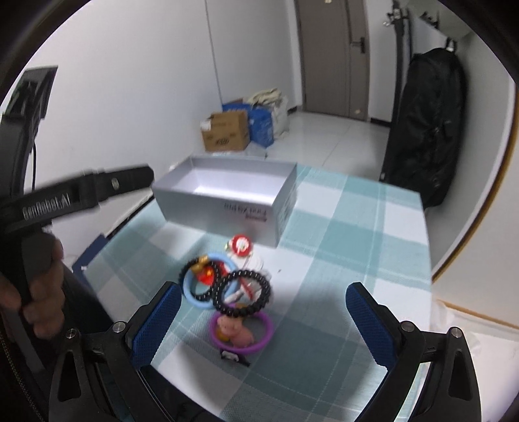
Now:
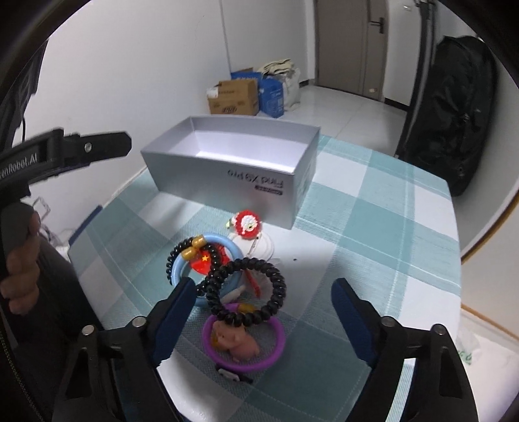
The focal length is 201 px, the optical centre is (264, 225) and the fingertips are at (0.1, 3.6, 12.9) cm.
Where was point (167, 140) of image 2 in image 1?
[171, 178]
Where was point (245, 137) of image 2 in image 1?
[237, 175]
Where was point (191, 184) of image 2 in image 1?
[194, 215]
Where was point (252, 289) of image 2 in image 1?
[246, 294]
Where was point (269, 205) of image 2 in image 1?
[257, 230]
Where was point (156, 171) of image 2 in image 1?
[163, 204]
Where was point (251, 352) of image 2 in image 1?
[248, 340]
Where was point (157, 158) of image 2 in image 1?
[164, 194]
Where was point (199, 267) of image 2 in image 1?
[204, 280]
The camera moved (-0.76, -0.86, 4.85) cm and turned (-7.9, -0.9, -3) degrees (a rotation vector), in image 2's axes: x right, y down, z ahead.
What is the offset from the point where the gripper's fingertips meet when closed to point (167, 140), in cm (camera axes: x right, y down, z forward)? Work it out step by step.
Match in image 1: (171, 178)
Lens distortion: too large to triangulate
Depth by eye ≈ 22.0 cm
Right of the camera ≈ -12.5 cm
Down from the camera ≈ -10.9 cm
From the fingertips = (right, down, depth) − fingertips = (-12.5, -10.9, 22.0) − (0.1, 3.6, 12.9) = (-12.6, -14.5, 9.1) cm
Would the fingertips close on that exact spot? no
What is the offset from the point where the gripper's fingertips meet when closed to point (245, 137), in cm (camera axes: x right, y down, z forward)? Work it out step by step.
Match in image 1: (237, 175)
Lens distortion: small
Corrected for the turn = (237, 175) rotated by (7.9, 0.9, 3) degrees = (243, 143)
Disparity in y = 143 − 137 = 6 px, too small to triangulate
Depth by eye ≈ 23.7 cm
Right of the camera ≈ -2.3 cm
Down from the camera ≈ -11.1 cm
From the fingertips = (right, down, depth) − fingertips = (-2.3, -11.1, 23.7) − (0.1, 3.6, 12.9) = (-2.4, -14.7, 10.8) cm
Would the fingertips close on that exact spot? no
